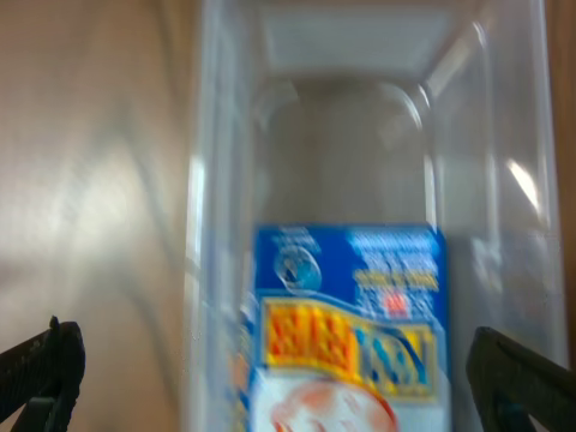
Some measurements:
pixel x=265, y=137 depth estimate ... 0.25 metres.
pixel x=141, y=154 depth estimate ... 0.25 metres.
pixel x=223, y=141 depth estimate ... 0.25 metres.
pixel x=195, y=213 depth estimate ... 0.24 metres.
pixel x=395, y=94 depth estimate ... 0.25 metres.
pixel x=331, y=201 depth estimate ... 0.24 metres.
